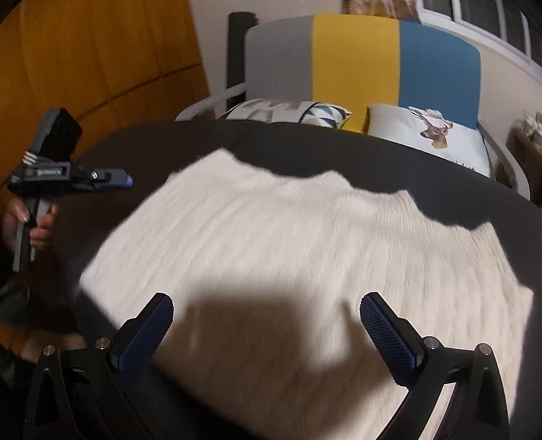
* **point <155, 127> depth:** 0.68 m
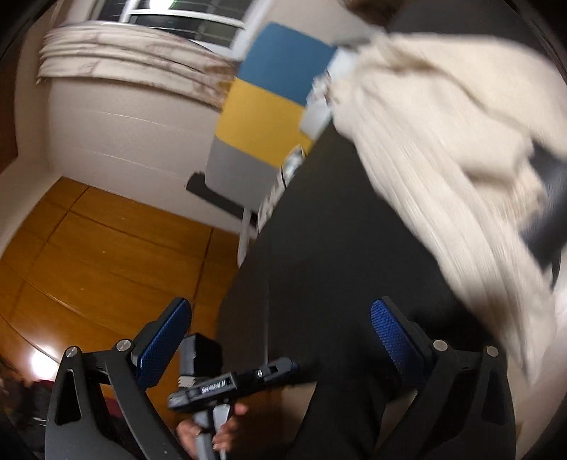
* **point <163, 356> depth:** 0.07 m
